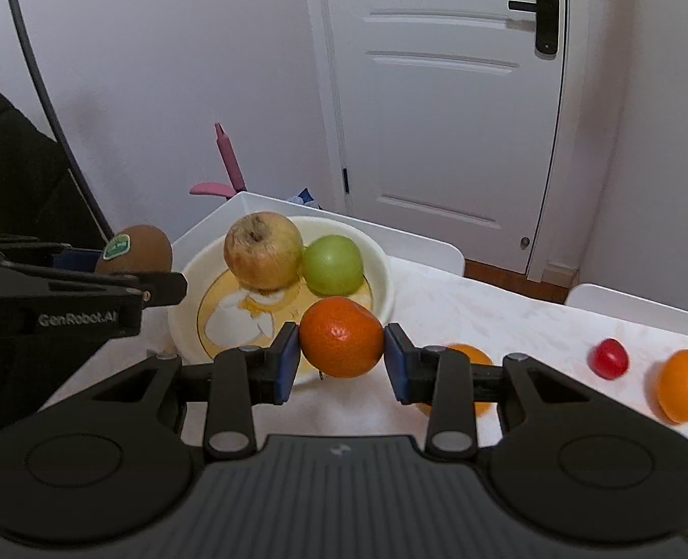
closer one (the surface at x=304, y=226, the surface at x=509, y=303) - The surface at x=509, y=303.
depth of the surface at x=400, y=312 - 32.8 centimetres.
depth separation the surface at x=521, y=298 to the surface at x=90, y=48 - 20.1 centimetres.
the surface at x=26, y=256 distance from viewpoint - 15.9 centimetres.
